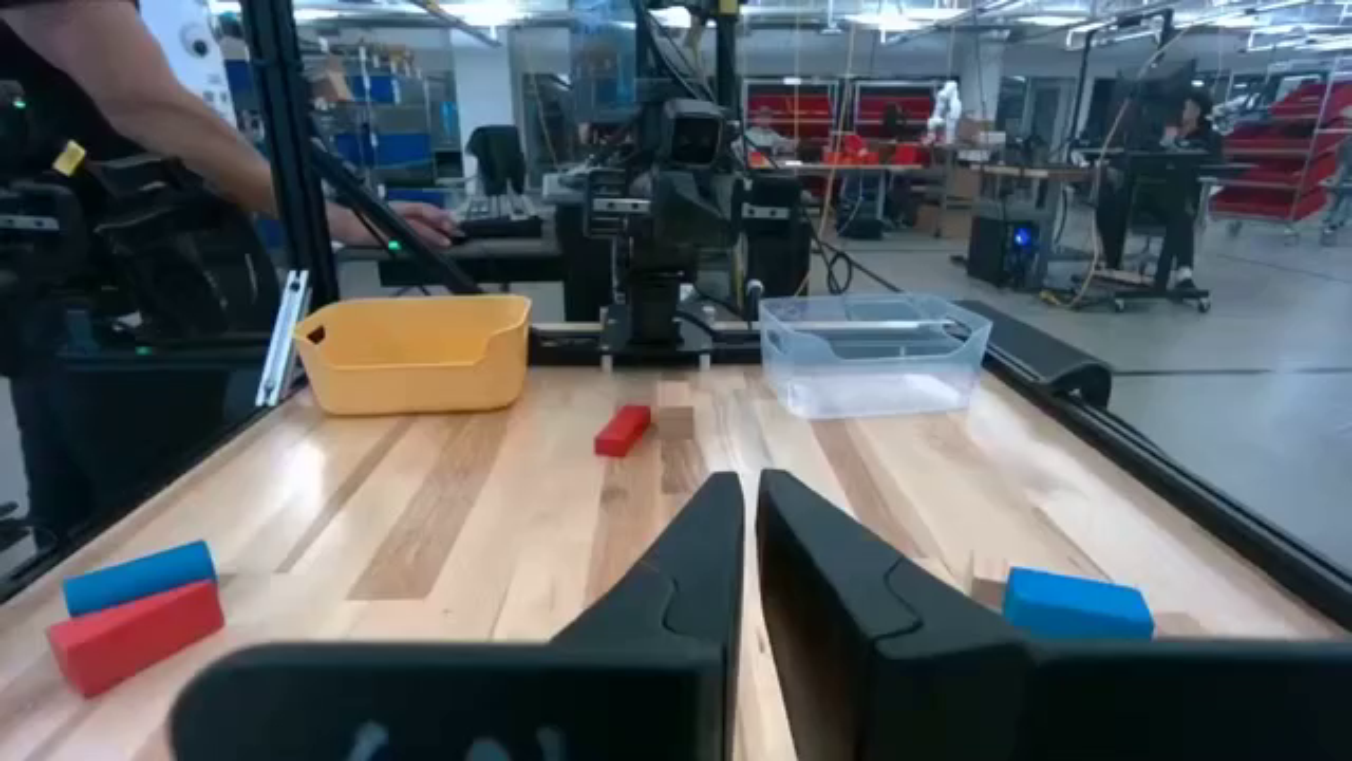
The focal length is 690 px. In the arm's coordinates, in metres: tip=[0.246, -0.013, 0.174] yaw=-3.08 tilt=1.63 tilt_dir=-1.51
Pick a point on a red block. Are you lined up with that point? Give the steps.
Red block: at (123, 637)
Where the gripper would land, going straight down: below the picture
Error right in the picture ≈ -0.274 m
Error up in the picture ≈ 0.172 m
Picture right, in the arm's axes = (cos(yaw), sin(yaw)) = (cos(-3.08), sin(-3.08)) = (-0.998, -0.062)
Picture up, in the arm's axes = (-sin(yaw), cos(yaw)) = (0.062, -0.998)
Move = error right · picture right + error up · picture up = -0.274 · (-0.998, -0.062) + 0.172 · (0.062, -0.998) = (0.284, -0.155) m
Goal = tip + move = (0.246, -0.013) + (0.284, -0.155) = (0.530, -0.168) m
Distance to move = √(0.284² + (-0.155)²) = 0.324 m
Lined up (within 0.02 m)? 0.324 ≥ 0.02, so no
